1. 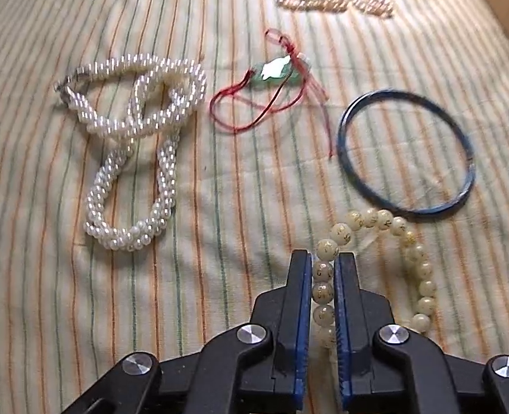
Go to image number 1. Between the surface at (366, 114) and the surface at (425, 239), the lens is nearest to the surface at (425, 239).
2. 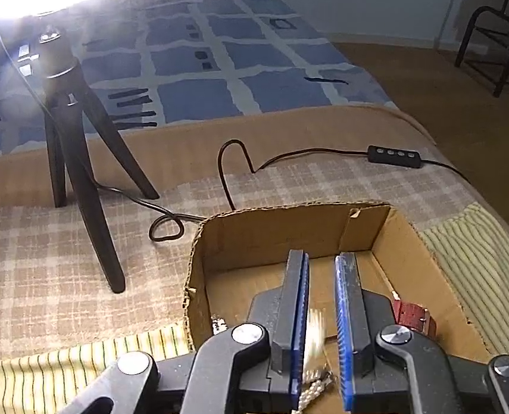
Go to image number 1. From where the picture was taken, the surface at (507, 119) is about 17.1 cm away.
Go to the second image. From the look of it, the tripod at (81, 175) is 25.2 cm from the camera.
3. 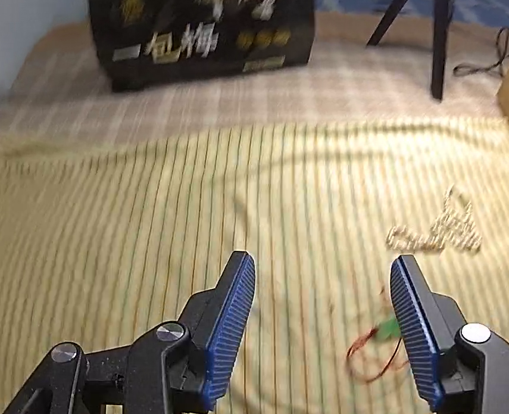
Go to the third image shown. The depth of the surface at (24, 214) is 27.5 cm.
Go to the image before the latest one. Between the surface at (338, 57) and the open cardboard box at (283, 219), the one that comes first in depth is the open cardboard box at (283, 219).
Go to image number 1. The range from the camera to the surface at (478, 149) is 16.3 cm.
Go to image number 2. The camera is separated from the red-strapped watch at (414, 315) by 21.8 cm.
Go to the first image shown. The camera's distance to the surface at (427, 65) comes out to 18.5 cm.
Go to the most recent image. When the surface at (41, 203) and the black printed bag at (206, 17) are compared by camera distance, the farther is the black printed bag at (206, 17).
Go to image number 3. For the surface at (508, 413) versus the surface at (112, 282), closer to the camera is the surface at (508, 413).
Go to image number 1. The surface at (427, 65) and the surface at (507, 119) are 5.8 cm apart.
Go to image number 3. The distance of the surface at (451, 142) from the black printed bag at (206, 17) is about 27.4 cm.
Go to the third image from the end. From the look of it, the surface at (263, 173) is 16.0 cm from the camera.
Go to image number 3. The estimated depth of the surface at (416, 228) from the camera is 25.9 cm.
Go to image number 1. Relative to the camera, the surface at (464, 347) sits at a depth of 12.6 cm.
